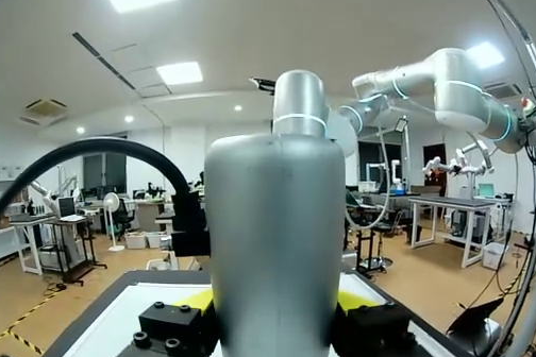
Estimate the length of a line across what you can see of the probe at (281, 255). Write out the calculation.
Actual size ~ 5.0 cm
Edge pixels: (212, 257), (342, 254)
Apparent size = sqrt((342 - 212)**2 + (257 - 254)**2) = 130 px
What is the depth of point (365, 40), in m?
1.935
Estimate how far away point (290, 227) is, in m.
0.072
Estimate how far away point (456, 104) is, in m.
0.304
